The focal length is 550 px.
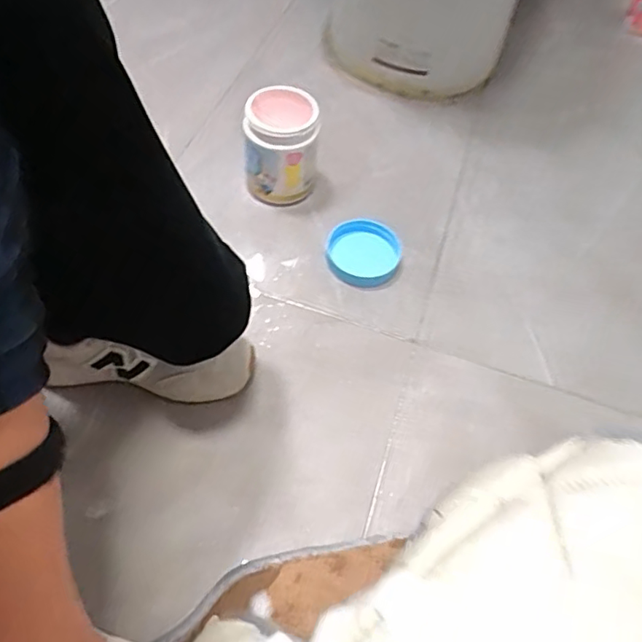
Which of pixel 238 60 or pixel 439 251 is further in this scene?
pixel 238 60

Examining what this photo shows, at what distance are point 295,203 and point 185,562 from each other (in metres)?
0.463

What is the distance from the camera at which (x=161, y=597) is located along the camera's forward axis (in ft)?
1.600

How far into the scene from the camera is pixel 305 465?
0.577 meters

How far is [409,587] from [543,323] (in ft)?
1.462

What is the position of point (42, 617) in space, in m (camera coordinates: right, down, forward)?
(-0.146, 0.155, 0.297)

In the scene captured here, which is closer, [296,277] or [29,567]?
[29,567]

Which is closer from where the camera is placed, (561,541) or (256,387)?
(561,541)

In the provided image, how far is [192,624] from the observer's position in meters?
0.474

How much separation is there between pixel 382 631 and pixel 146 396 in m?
0.366

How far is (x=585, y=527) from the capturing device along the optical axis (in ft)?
1.089

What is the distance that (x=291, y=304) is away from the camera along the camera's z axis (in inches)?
26.49

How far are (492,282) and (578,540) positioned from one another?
0.428 metres

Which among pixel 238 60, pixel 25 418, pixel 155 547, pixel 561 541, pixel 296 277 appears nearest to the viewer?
pixel 25 418

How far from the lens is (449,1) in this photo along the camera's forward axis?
92.1cm

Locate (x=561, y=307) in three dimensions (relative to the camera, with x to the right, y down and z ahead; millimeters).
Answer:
(304, -17, 692)

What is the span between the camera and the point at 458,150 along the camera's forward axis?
80.8cm

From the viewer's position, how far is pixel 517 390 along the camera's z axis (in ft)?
2.071

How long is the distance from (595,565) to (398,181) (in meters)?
0.590

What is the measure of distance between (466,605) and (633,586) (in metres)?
0.093

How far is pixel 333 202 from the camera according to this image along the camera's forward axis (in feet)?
2.524

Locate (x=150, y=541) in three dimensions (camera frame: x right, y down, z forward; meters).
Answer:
(-0.156, 0.202, 0.515)

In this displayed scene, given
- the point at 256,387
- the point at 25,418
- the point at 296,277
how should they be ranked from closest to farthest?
1. the point at 25,418
2. the point at 256,387
3. the point at 296,277
